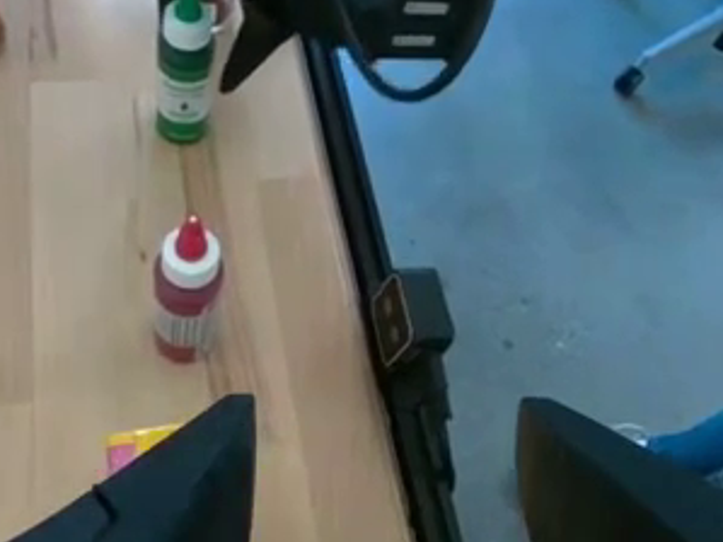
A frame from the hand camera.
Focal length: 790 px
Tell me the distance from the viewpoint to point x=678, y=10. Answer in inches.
approx. 83.4 inches
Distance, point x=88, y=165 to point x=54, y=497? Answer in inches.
approx. 8.3 inches
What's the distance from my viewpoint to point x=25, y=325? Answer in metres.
approx. 0.426 metres
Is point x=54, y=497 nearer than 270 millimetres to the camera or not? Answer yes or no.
no
